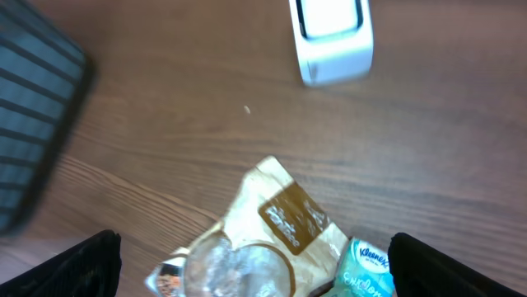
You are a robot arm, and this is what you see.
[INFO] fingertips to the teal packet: 4.1 inches to the right, then 6.6 inches down, then 4.8 inches forward
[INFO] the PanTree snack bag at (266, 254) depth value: 11.7 inches
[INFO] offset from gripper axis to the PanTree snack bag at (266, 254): 0.2 inches to the right, then 6.3 inches down
